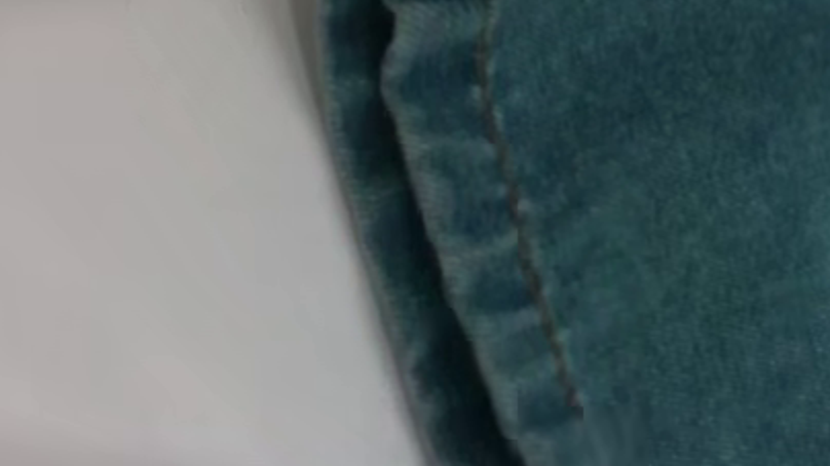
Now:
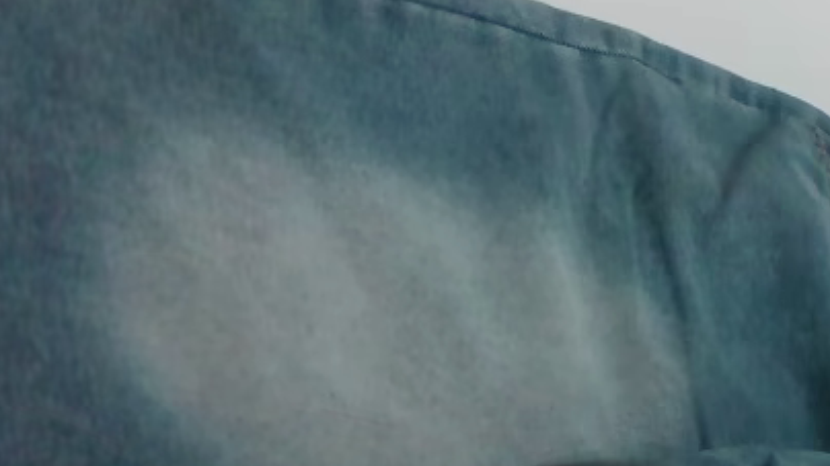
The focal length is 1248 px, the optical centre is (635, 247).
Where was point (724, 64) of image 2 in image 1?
out of view
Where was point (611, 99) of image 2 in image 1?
out of view
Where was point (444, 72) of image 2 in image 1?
out of view
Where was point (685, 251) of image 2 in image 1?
out of view
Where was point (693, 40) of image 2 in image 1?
out of view
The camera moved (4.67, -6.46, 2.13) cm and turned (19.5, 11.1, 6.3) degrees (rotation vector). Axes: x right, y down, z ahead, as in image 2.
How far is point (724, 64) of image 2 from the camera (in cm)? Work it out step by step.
Same point in image 1: out of view, so can't triangulate
Depth by eye ≈ 49.1 cm
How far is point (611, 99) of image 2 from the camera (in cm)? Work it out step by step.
Same point in image 1: out of view, so can't triangulate
Depth by eye ≈ 41.0 cm
